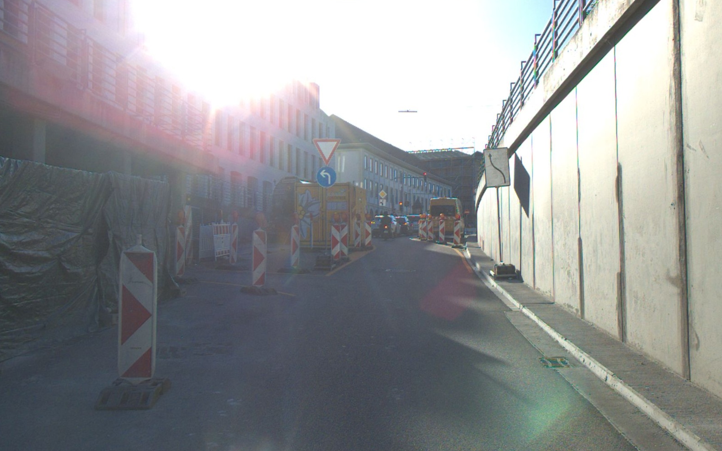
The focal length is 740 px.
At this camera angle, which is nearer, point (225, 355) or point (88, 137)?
point (225, 355)

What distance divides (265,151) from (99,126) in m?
50.6

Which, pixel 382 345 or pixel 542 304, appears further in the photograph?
pixel 542 304

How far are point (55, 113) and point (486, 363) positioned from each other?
9.10 m

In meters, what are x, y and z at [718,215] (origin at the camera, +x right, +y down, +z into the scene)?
(2.90, -0.08, 5.86)

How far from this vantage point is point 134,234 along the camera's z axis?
38.2 ft

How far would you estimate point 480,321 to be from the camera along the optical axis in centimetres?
1082

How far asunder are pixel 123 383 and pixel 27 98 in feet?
24.2

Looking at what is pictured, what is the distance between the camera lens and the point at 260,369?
7413mm

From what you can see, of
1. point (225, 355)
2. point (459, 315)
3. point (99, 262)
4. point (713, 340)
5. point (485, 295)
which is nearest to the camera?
point (713, 340)

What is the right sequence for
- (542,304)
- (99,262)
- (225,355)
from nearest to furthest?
1. (225,355)
2. (99,262)
3. (542,304)

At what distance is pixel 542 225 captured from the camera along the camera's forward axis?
13.6m

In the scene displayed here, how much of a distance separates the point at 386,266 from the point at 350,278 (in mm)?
4183

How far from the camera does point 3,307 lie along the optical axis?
7.70 m

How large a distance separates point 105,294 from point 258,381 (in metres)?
4.34

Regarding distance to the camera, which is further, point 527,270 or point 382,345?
point 527,270

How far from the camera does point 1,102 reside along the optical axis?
11635 millimetres

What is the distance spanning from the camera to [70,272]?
9207 millimetres

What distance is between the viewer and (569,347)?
342 inches

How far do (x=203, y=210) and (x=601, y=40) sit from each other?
99.5 feet

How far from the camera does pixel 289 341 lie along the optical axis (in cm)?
904

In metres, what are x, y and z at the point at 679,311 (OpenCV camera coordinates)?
(2.96, 0.77, 6.75)

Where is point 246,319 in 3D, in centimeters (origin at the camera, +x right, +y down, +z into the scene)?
(-166, 130, 1085)
